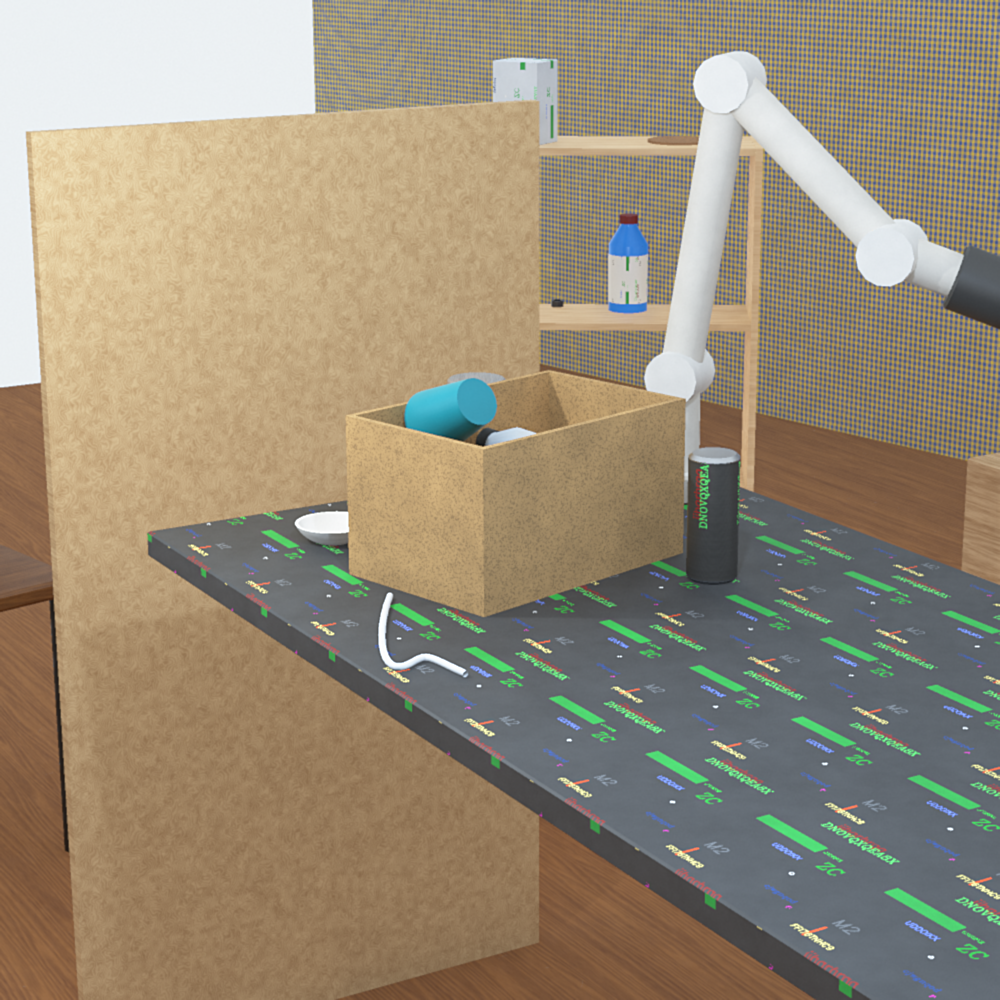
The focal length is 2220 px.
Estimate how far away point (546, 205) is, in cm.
696.0
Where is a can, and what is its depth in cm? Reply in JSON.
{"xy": [713, 515], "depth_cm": 225.5}
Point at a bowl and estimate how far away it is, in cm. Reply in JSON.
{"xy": [325, 527], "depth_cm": 246.0}
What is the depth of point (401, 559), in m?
2.25
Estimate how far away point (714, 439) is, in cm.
615.6
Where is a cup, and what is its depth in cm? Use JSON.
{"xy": [452, 409], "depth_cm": 226.5}
